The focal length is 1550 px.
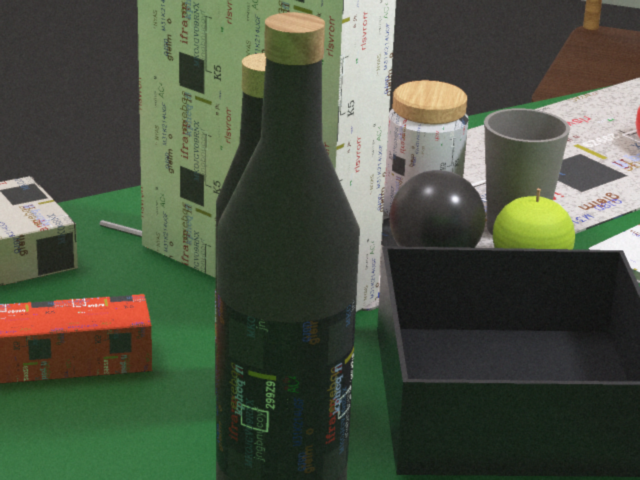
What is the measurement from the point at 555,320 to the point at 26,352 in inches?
14.53

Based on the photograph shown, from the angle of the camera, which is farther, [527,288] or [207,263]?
[207,263]

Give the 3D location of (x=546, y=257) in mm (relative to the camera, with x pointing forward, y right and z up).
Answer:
(1075, 157, -12)

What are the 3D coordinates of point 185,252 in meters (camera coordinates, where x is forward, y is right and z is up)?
(1.167, -0.101, -0.009)

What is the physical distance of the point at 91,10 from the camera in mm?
4186

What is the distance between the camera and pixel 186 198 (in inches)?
45.10

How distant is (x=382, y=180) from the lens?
1089 millimetres

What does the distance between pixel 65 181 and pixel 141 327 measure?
224.5 centimetres

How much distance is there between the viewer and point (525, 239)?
45.08 inches

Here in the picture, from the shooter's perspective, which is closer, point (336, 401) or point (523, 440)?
point (336, 401)

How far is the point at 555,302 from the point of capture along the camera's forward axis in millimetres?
1092

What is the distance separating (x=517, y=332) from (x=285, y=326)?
1.083 feet

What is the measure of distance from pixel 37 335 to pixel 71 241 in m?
0.155

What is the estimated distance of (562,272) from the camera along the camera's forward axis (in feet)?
3.546

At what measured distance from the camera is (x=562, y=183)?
1.328 metres

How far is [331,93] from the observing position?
1018 millimetres

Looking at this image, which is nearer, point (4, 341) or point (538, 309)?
point (4, 341)
